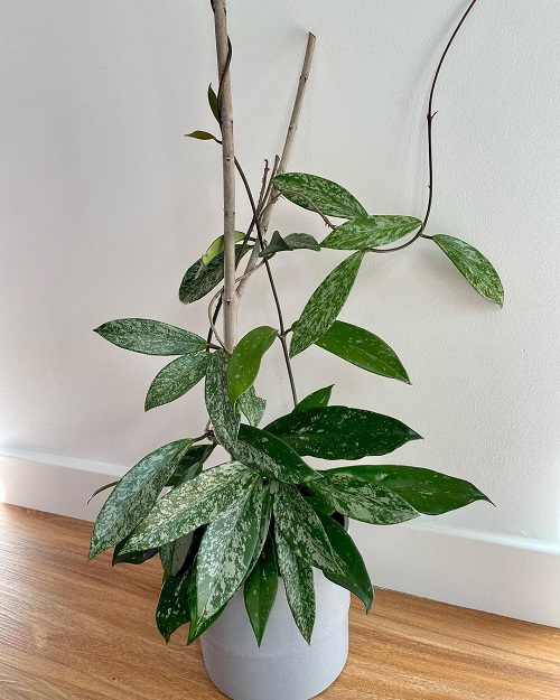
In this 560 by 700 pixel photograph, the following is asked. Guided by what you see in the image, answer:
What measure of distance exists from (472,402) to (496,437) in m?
0.07

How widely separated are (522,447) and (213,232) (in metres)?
0.61

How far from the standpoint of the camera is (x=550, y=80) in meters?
0.83

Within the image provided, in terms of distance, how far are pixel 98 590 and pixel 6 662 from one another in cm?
19

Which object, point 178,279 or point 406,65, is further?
point 178,279

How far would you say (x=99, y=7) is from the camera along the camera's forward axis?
40.8 inches

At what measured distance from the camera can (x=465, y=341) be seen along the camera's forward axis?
973 mm

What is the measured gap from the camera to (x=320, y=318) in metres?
0.78

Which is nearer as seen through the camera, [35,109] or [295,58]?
[295,58]

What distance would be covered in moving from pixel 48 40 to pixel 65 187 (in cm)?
24

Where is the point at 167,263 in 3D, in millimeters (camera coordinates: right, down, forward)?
(-201, -154, 1134)

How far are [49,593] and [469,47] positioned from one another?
1.14 meters

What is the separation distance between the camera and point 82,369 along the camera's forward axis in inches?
50.6

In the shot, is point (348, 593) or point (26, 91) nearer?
point (348, 593)

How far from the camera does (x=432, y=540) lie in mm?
1075

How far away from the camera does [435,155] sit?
2.98 feet

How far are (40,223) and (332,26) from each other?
25.7 inches

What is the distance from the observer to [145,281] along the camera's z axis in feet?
3.82

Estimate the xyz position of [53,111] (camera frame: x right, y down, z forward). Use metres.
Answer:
(-0.40, -0.42, 1.13)

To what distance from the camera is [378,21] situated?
88cm

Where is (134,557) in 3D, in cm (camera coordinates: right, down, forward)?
(-20, 28, 87)
